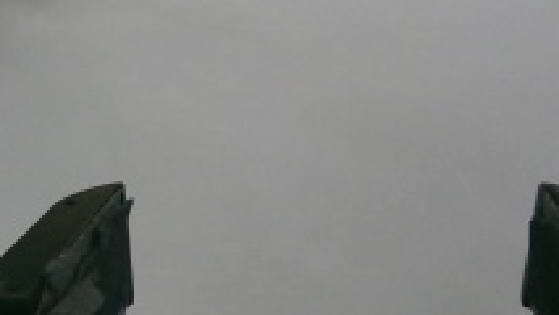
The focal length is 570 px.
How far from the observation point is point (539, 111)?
0.689ft

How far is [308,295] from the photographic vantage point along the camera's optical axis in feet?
0.584

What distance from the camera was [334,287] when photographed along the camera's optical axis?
17.8cm

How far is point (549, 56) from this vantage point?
0.743 feet

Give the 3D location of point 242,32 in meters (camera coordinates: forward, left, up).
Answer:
(0.269, 0.017, 0.058)

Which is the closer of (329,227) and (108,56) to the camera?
(329,227)

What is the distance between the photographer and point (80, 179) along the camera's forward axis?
226mm

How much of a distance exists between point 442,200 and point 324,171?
1.69 inches

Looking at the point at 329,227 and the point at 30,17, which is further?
the point at 30,17

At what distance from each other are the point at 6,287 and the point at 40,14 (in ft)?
0.910

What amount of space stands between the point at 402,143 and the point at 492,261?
0.056 m

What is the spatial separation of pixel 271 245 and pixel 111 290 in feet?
0.351

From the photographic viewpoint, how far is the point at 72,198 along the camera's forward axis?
0.094m

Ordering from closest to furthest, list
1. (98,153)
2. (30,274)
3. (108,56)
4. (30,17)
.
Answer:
1. (30,274)
2. (98,153)
3. (108,56)
4. (30,17)

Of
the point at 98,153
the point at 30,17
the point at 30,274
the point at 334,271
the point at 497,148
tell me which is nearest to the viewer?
the point at 30,274

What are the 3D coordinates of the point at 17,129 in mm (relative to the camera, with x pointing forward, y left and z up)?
(252, 116, 12)

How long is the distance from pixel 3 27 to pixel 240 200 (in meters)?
0.188

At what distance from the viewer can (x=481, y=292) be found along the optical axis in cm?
16.9

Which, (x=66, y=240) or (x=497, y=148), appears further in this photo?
(x=497, y=148)

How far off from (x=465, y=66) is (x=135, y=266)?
149mm

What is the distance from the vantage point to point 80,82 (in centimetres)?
26.6

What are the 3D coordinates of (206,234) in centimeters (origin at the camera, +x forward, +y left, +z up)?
(19.9, 2.6, -2.7)

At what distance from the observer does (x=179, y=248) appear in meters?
0.197
